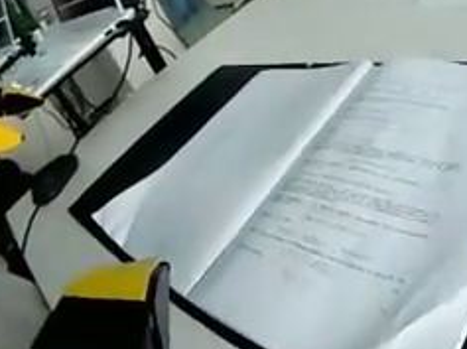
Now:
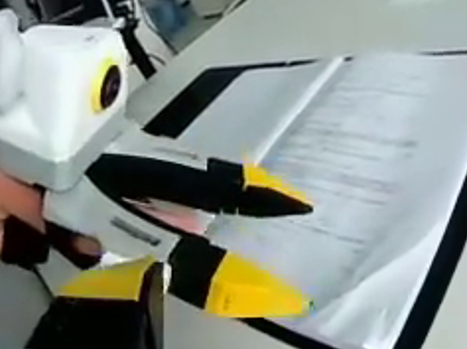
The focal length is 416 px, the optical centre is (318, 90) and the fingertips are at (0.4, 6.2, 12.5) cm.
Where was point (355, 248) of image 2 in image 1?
[395, 288]
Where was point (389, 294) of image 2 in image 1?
[432, 345]
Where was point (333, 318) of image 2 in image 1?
out of view
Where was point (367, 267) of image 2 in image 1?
[408, 312]
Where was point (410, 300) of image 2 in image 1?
out of view
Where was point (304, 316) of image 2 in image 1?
out of view
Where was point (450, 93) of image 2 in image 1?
out of view
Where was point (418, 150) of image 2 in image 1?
[461, 174]
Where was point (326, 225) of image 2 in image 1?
[360, 259]
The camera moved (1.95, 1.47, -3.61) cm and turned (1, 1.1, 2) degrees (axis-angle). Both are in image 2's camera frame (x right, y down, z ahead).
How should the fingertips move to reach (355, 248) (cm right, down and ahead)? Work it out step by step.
Match in image 1: (395, 288)
Lens distortion: too large to triangulate
Depth by eye ≈ 25.2 cm
Right of the camera ≈ 2.4 cm
Down from the camera ≈ 10.1 cm
Offset = (right, down, depth) − fingertips = (2.4, 10.1, 25.2) − (0.4, 6.2, 12.5) = (2.0, 3.9, 12.7) cm
Between the fingers? no
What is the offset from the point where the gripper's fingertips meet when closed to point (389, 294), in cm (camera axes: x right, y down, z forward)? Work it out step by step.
Match in image 1: (432, 345)
Lens distortion: too large to triangulate
Depth by eye ≈ 21.3 cm
Right of the camera ≈ 4.0 cm
Down from the camera ≈ 11.6 cm
Offset = (right, down, depth) − fingertips = (4.0, 11.6, 21.3) − (0.4, 6.2, 12.5) = (3.6, 5.4, 8.8) cm
Between the fingers? no
